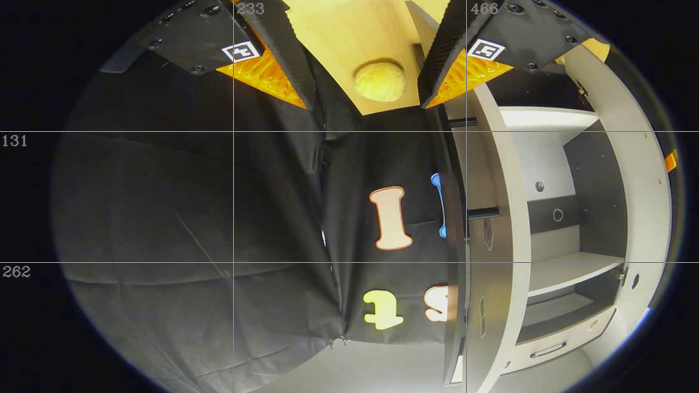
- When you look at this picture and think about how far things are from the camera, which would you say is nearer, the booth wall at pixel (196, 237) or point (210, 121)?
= booth wall at pixel (196, 237)
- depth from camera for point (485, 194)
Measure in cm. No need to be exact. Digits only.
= 18
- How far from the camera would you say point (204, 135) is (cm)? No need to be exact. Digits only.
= 51
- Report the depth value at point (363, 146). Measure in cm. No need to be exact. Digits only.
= 106
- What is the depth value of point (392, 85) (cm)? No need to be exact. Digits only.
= 61
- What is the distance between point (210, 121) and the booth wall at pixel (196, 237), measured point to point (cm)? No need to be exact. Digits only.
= 40
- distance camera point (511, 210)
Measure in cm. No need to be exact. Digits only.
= 12
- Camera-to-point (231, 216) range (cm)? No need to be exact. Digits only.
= 57
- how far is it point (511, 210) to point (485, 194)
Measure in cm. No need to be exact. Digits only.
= 7
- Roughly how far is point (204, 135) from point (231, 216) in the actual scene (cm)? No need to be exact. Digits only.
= 29
